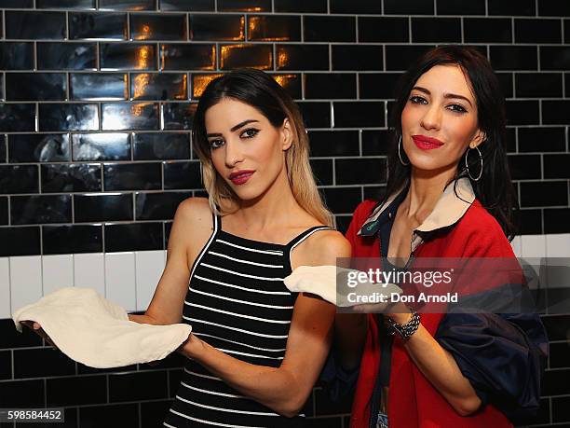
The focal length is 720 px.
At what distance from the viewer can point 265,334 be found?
1486 millimetres

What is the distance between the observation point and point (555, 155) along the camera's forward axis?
104 inches

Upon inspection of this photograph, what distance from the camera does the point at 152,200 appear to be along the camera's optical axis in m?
2.39

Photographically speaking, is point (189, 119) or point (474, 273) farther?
point (189, 119)

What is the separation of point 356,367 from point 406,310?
0.36 metres

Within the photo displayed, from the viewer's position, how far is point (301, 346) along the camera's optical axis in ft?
4.77

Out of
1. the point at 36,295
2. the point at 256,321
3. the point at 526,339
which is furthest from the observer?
the point at 36,295

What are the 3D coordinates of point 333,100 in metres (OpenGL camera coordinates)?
(0.17, 0.39, -2.49)

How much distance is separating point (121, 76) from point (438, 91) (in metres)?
1.30

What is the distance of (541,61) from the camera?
8.57 ft

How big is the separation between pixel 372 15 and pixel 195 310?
4.61ft

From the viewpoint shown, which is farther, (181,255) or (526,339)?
(181,255)

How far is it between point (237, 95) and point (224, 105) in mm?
34

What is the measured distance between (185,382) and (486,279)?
69 centimetres

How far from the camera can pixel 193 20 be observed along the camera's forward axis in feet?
7.84

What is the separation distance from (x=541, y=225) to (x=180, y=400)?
5.35 ft

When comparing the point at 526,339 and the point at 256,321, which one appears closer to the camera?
the point at 526,339

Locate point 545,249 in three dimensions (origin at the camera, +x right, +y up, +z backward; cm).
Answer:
(95, -13, -261)

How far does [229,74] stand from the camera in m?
1.56

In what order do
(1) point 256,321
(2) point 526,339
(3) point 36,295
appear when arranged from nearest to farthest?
(2) point 526,339, (1) point 256,321, (3) point 36,295

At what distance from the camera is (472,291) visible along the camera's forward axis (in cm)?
127

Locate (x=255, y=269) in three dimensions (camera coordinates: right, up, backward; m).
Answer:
(-0.06, -0.12, -1.53)

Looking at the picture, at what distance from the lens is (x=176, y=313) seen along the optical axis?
5.46 ft
